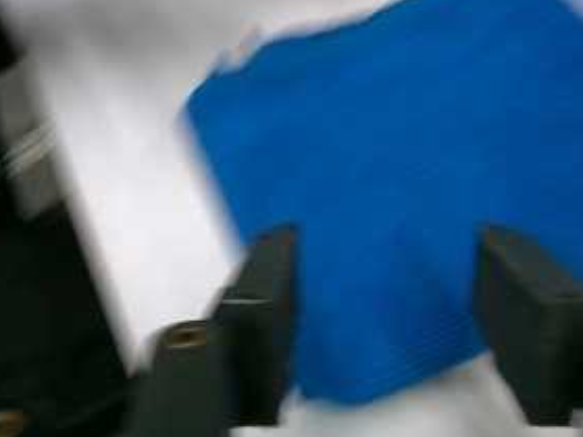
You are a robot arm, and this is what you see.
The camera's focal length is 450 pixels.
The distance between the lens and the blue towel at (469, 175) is 157 mm.
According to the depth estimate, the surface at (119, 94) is 254 mm from the camera.
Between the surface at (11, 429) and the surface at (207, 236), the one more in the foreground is the surface at (11, 429).
